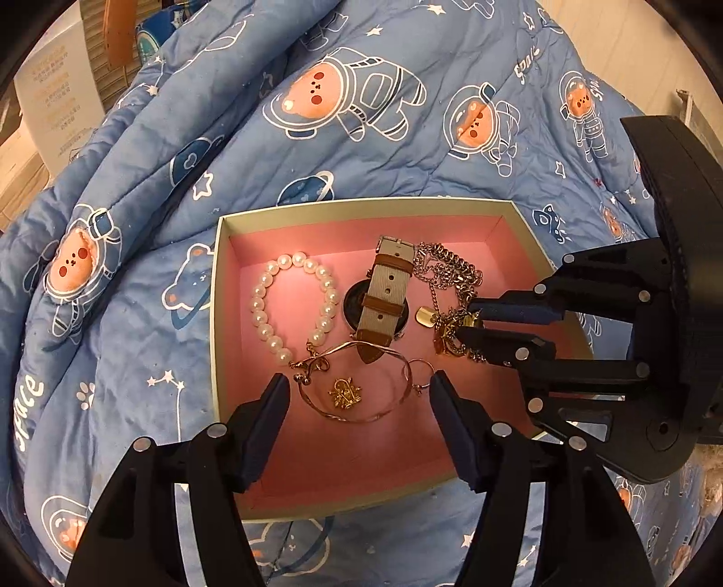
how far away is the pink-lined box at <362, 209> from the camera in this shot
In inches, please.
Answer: 6.1
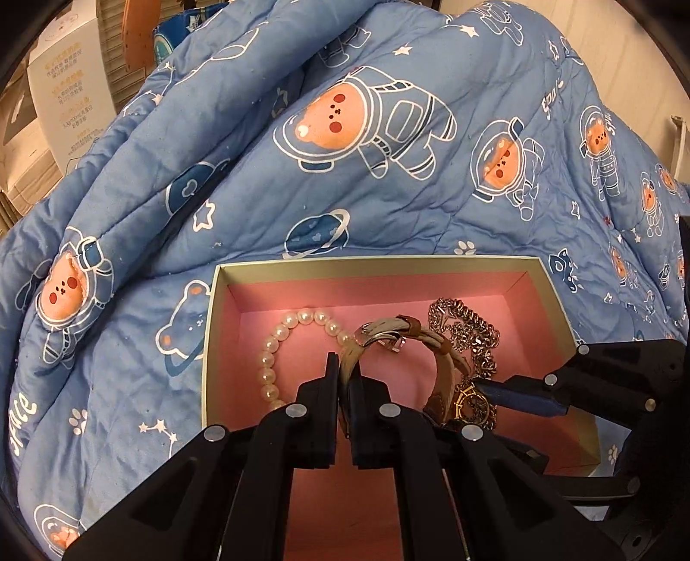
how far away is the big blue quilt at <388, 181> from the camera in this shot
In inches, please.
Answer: 6.3
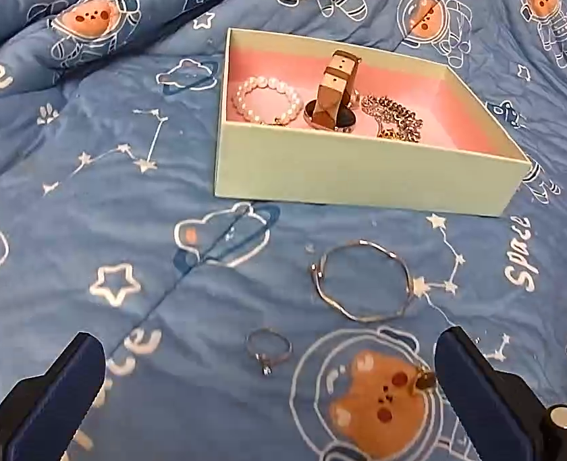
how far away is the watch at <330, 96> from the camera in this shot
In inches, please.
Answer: 10.2
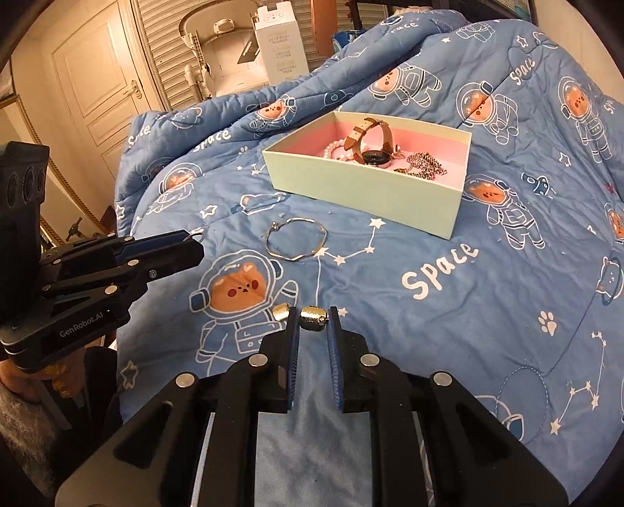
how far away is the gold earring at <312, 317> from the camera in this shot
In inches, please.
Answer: 4.6
